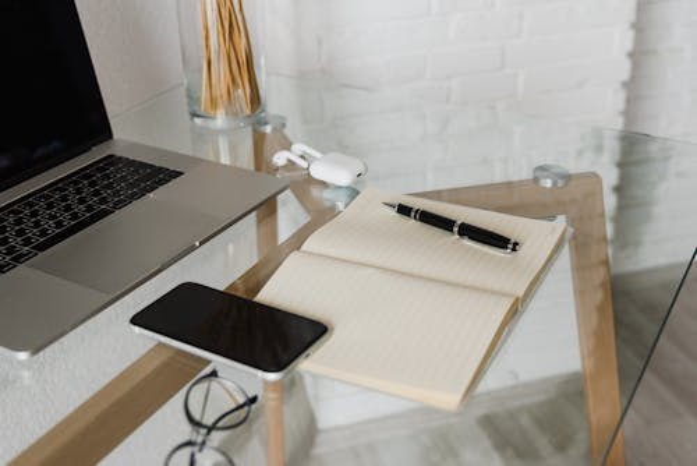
Question: What's the depth to the black smartphone? Reply in plain English.
Answer: From where the picture was taken, the black smartphone is about 99.0 centimeters away.

Question: What distance separates the black smartphone at x=230, y=329 from the open notebook at x=410, y=295? Reply in plain English.
Answer: The estimated distance from the open notebook at x=410, y=295 to the black smartphone at x=230, y=329 is 14.4 centimeters.

Question: Range to the open notebook? Reply in plain English.
Answer: From the lens, the open notebook is about 102.9 centimeters away.

Question: Depth check: is the notebook page at x=437, y=244 in front of the spot at pixel x=165, y=134 from the camera's point of view?
Answer: Yes.

Question: How far is the laptop trackpad from me, looking through this camera? Reply in plain English.
Answer: The laptop trackpad sits 109.6 centimeters from the camera.

